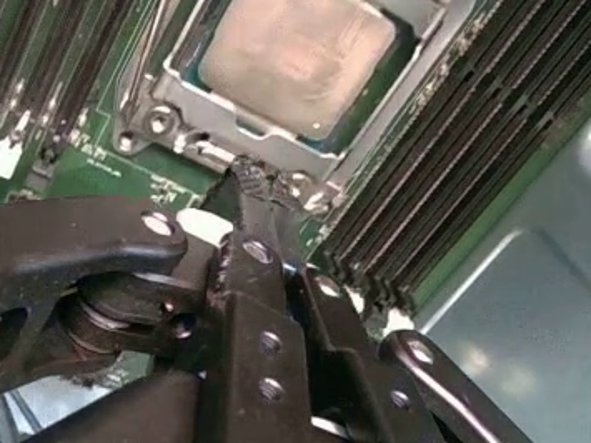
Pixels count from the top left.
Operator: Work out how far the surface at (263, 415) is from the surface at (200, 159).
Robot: Estimated: 13 centimeters.
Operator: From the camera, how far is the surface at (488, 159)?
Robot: Depth: 21 centimeters.
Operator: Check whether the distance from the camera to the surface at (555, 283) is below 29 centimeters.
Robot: yes
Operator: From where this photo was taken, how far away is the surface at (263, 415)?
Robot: 8 centimeters or so.
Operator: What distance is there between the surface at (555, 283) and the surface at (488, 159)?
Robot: It comes to 4 centimeters.
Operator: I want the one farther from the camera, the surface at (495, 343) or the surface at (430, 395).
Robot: Looks like the surface at (495, 343).
